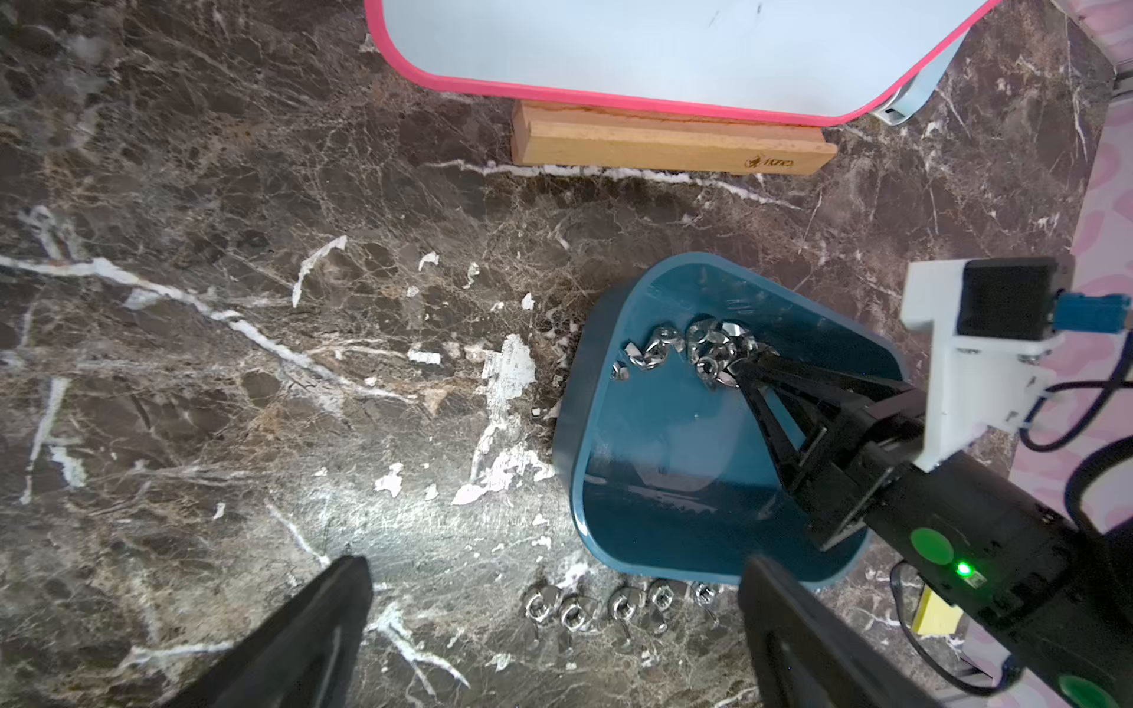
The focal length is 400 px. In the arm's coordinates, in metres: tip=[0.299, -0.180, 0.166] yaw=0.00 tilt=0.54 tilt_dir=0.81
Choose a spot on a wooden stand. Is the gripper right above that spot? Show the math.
Wooden stand: pixel (560, 134)
Where the gripper would land: (457, 422)
Offset right in the image ≈ 0.038 m
Offset up in the image ≈ 0.133 m
Image right, in the arm's axes = (cos(yaw), sin(yaw)) = (cos(0.00), sin(0.00)) = (1.000, 0.000)
Image up, in the arm's axes = (-sin(yaw), cos(yaw)) = (0.000, 1.000)
Move = offset right × image right + offset up × image up = 0.038 × (1.000, 0.000) + 0.133 × (0.000, 1.000) = (0.038, 0.133) m
Goal = tip + move = (0.299, -0.180) + (0.038, 0.133) = (0.337, -0.047) m
Distance to move = √(0.038² + 0.133²) = 0.138 m
Lined up (within 0.02 m)? 0.138 ≥ 0.02, so no
